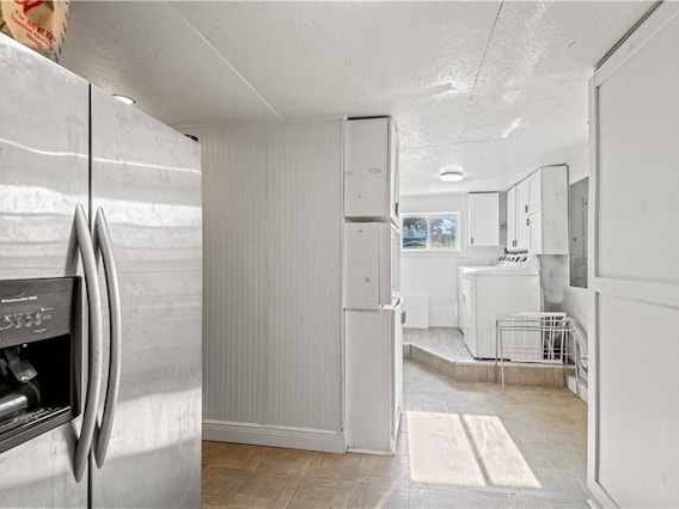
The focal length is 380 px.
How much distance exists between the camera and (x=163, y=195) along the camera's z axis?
3.87 ft

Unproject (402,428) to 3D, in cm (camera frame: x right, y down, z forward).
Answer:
(45, 124, 270)

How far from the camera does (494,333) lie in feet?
12.7

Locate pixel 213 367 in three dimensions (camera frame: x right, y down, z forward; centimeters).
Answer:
(-83, 75, 256)

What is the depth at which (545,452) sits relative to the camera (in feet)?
7.56

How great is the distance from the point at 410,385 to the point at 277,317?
1.78 m

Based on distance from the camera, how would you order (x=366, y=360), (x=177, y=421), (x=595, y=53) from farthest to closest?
1. (x=366, y=360)
2. (x=595, y=53)
3. (x=177, y=421)

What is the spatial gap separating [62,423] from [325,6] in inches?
56.3

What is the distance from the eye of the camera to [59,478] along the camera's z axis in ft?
2.78

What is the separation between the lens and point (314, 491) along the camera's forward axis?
197 centimetres

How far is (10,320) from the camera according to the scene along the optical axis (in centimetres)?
75

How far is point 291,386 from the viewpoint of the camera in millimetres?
2442

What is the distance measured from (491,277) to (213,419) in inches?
115

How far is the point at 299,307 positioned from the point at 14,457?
5.66 feet

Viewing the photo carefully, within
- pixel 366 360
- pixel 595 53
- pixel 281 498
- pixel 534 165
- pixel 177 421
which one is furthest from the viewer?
pixel 534 165

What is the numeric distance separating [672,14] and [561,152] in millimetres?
2138

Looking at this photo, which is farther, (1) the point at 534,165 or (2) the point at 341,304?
(1) the point at 534,165

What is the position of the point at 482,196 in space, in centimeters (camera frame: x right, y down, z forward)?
(197, -80, 518)

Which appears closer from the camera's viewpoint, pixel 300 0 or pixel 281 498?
pixel 300 0

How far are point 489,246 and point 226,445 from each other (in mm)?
4341

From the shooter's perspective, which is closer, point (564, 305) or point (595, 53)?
point (595, 53)

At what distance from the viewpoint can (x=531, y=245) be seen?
398 cm

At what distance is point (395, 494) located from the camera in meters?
1.93
